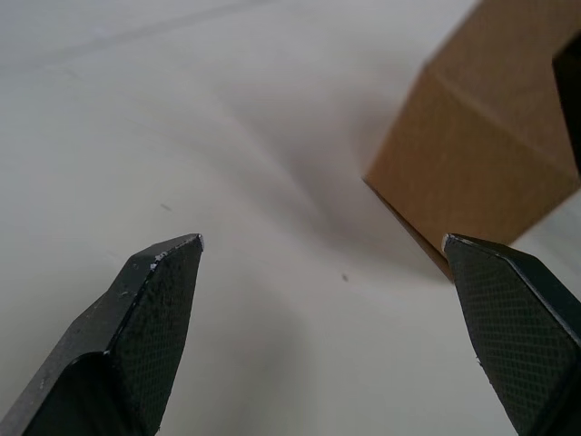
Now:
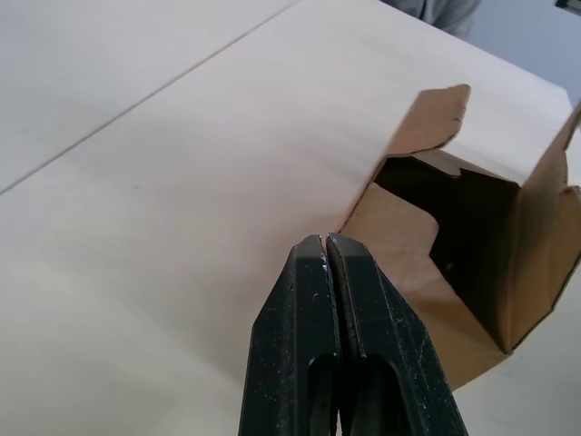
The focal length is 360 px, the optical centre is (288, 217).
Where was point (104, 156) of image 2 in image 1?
[263, 38]
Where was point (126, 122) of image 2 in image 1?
[284, 18]
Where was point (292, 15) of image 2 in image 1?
out of view
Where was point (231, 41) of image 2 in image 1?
out of view
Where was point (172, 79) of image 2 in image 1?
out of view
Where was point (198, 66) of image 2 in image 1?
out of view
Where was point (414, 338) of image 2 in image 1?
on the gripper
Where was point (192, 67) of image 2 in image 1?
out of view
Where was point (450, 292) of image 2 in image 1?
on the gripper
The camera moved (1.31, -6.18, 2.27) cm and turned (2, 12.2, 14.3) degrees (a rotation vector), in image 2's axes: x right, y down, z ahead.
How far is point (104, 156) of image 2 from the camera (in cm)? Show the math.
Match in image 1: (263, 38)
Lens distortion: small
Without the rotation = (263, 38) rotated by (-2, -12.2, -14.3) degrees = (141, 66)
Shift in y = 66 - 156 = -90 px
Pixels from centre = 66 - 217 = -151 px
Depth = (focal length * move down - pixels from centre * move ahead) / shift = (360 * (-6.18) - (-151) * 2.27) / (-90) = (-2224.8 - (-342.77)) / (-90) = -1882.03 / (-90) = 20.9 cm
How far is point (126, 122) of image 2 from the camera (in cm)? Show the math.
Match in image 1: (284, 18)
Lens distortion: small
Without the rotation = (284, 18) rotated by (-2, -12.2, -14.3) degrees = (158, 43)
Shift in y = 43 - 122 = -79 px
Pixels from centre = 43 - 217 = -174 px
Depth = (focal length * move down - pixels from centre * move ahead) / shift = (360 * (-6.18) - (-174) * 2.27) / (-79) = (-2224.8 - (-394.98)) / (-79) = -1829.82 / (-79) = 23.2 cm
